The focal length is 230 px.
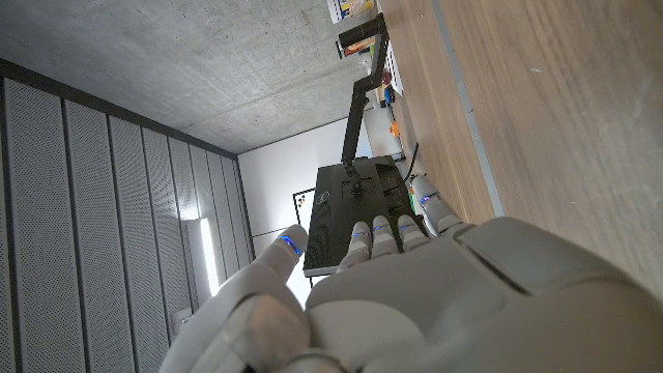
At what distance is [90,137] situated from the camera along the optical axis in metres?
1.233

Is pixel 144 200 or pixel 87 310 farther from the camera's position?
pixel 144 200

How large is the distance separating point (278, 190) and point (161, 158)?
0.974m

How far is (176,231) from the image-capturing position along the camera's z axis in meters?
1.568

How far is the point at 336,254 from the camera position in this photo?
24.93 inches

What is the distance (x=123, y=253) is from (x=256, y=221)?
1.136 metres

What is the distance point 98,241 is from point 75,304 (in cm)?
26.7

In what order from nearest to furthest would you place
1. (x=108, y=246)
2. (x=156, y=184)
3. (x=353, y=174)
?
1. (x=353, y=174)
2. (x=108, y=246)
3. (x=156, y=184)

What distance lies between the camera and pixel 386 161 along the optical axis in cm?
102.9

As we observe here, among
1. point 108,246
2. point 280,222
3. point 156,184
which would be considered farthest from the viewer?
point 280,222

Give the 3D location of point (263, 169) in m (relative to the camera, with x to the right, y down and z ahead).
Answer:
(-0.708, -0.270, 2.355)

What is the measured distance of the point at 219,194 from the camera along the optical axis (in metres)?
2.036

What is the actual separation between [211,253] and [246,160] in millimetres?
1044

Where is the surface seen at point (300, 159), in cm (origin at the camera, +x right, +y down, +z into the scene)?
(-31.6, -35.7, 228.8)

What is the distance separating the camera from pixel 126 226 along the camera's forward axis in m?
1.288

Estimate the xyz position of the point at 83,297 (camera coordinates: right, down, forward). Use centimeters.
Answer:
(-113.7, 41.9, 104.8)

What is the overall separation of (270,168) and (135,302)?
1.429 meters

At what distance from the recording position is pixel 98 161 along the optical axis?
123.8cm

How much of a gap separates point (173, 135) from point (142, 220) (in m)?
0.676

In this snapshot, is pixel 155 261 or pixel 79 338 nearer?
pixel 79 338

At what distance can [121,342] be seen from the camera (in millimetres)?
1136

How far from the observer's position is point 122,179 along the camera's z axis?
1.330 meters
